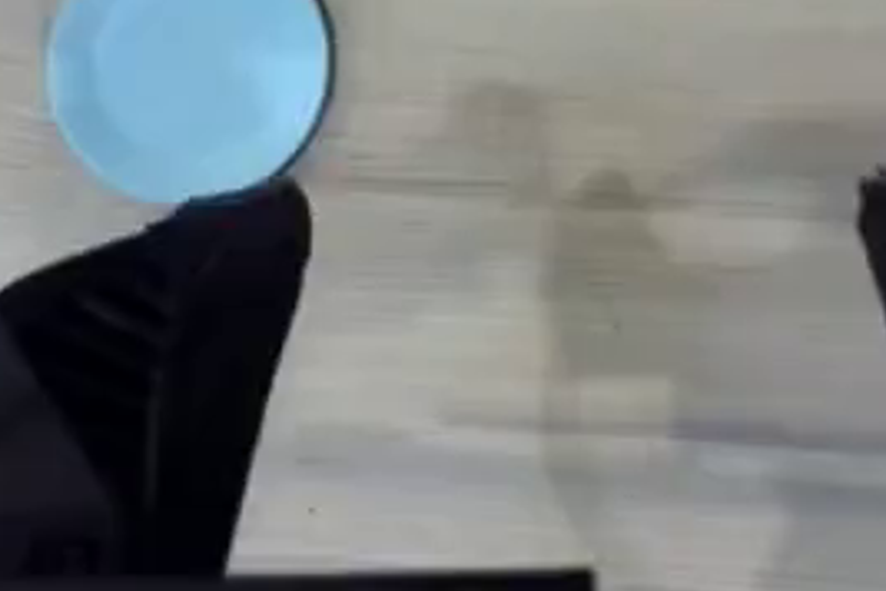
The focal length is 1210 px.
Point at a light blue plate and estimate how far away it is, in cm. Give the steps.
Pixel: (187, 58)
Edge pixels: (44, 64), (333, 64)
Size in the image = 333 - 44 = 289 px
Physical size: about 11.9 cm
Depth = focal length * physical size / size in the image = 1210 * 11.9 / 289 = 49.8 cm
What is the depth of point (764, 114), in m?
0.48
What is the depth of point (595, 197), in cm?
48.3
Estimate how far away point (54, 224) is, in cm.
49.4
